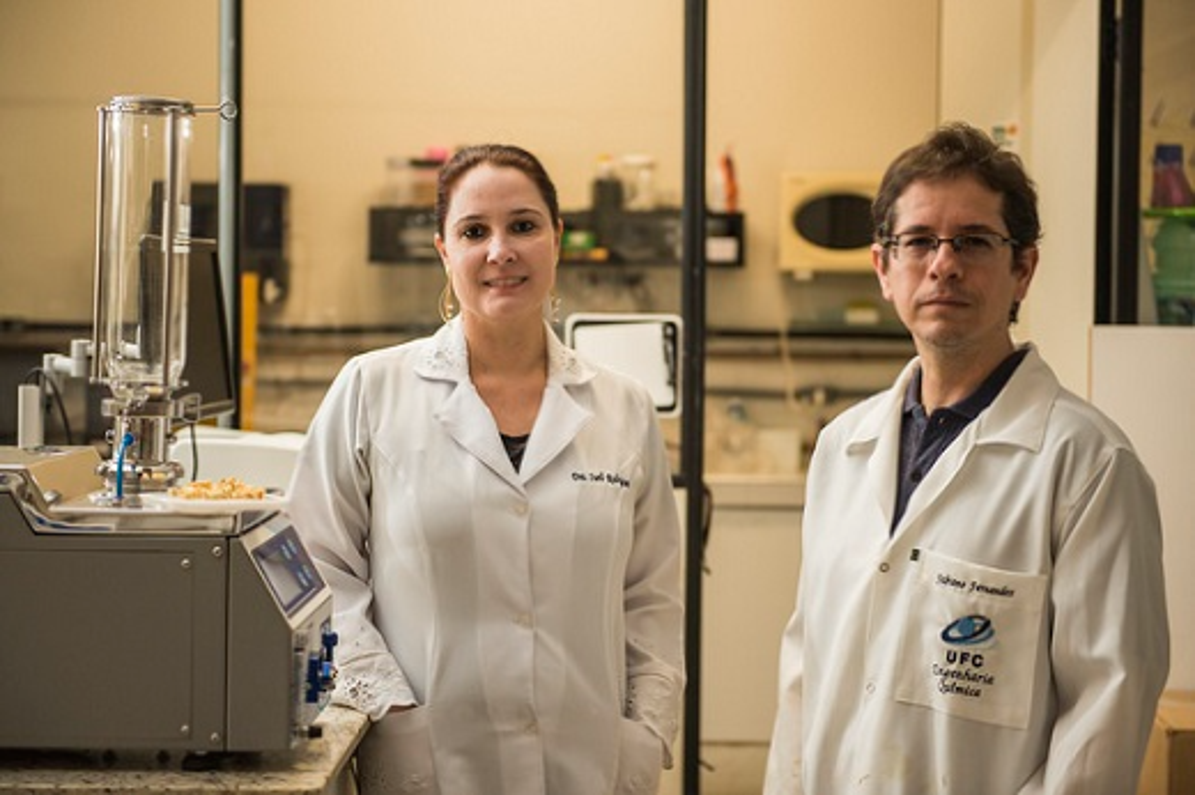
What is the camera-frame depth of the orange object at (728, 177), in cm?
507.8
